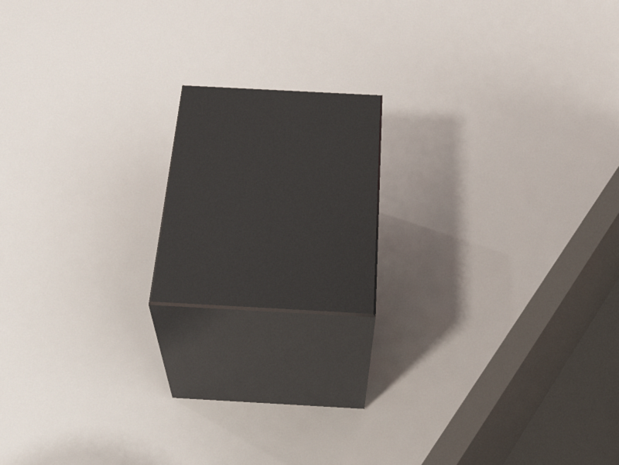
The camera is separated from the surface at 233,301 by 35cm.
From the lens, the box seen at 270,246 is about 36cm away.
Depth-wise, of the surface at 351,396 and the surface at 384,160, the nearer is the surface at 351,396.
